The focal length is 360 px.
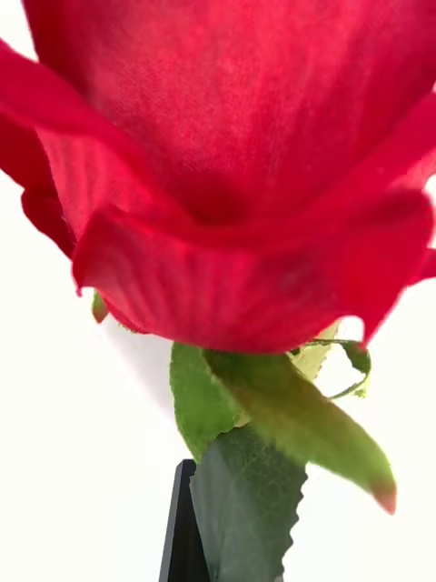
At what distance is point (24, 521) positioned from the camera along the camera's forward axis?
5.56 inches

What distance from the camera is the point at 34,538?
14.2 cm
